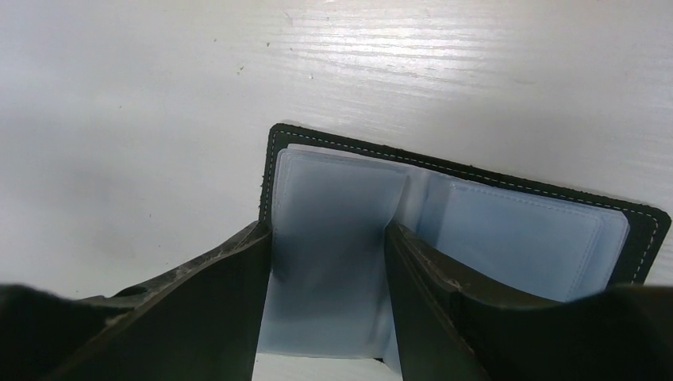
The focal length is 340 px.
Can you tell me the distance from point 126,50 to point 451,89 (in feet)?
0.545

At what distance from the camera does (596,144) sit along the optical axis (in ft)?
0.410

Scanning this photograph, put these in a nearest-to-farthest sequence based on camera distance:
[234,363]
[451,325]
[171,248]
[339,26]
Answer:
[451,325]
[234,363]
[339,26]
[171,248]

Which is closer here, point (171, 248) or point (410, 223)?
point (410, 223)

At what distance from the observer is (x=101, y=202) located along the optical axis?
211mm

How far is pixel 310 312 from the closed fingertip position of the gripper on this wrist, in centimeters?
3.7

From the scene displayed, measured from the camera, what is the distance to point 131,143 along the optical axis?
19.2cm

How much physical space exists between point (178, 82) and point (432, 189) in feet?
0.447

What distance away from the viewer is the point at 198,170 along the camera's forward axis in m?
0.182

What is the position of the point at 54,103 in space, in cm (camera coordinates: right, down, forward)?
(-16.8, -5.2, 20.4)

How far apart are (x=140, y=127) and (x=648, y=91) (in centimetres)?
22.7

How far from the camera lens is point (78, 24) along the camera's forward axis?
0.185 metres

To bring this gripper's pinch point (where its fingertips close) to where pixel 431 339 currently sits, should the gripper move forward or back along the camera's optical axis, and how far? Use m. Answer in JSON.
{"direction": "back", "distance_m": 0.065}

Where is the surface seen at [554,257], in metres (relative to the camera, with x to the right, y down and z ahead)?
(0.085, 0.026, 0.131)

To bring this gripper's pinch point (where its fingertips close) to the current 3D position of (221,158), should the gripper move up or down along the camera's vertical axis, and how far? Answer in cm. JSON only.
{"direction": "up", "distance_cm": 3.4}

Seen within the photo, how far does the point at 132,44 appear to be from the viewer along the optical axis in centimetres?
17.7

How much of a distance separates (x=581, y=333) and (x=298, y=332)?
13.3 centimetres

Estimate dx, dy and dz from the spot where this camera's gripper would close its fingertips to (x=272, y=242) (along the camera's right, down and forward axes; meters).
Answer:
(-0.023, 0.004, -0.007)

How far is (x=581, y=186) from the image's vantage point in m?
0.129

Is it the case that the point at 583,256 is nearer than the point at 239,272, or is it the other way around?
the point at 239,272

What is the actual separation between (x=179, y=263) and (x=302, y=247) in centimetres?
10.0

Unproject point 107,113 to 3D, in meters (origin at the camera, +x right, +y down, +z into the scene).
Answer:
(-0.129, -0.043, 0.193)

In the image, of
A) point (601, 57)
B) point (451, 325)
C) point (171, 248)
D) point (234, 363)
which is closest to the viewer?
point (451, 325)

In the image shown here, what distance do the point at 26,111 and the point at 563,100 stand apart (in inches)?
11.49

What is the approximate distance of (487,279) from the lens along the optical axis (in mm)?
86

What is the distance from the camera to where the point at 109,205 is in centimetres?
20.8

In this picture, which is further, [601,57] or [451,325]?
[601,57]
